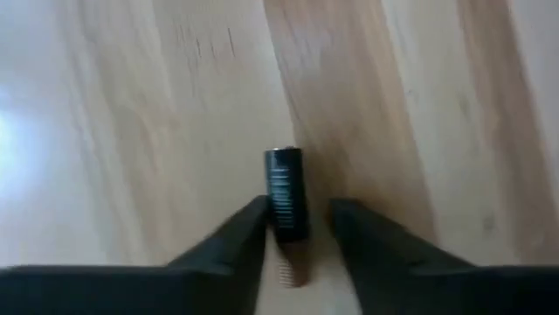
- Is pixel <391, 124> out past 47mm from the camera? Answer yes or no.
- Yes.
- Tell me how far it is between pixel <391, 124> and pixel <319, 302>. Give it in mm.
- Around 64mm.
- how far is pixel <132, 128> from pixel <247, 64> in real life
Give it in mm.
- Around 44mm.
